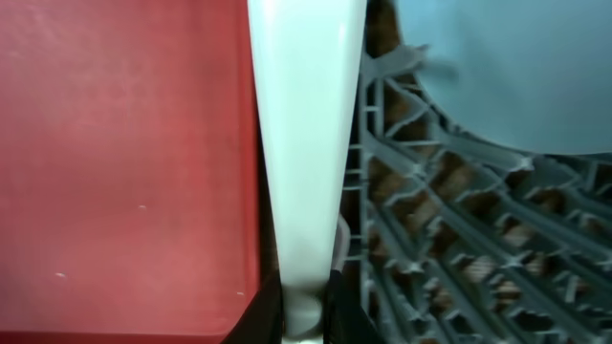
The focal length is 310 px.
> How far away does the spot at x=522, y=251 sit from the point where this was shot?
25.2 cm.
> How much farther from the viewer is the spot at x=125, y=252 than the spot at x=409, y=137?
3.5 cm.
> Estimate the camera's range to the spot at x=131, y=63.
22.9 cm.
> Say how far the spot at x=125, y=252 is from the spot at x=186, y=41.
18.3 cm.
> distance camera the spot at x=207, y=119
23.8 cm.
